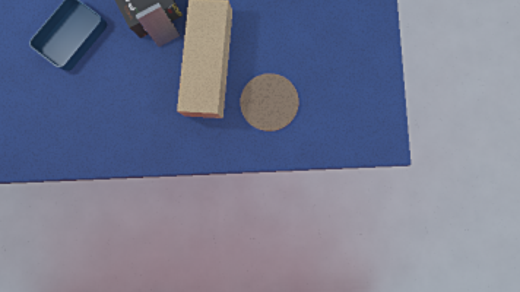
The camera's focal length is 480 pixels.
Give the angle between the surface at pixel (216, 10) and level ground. 0°
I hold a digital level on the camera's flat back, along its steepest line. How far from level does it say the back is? 8°
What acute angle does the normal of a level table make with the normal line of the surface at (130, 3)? 0°
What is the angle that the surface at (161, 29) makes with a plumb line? 23°
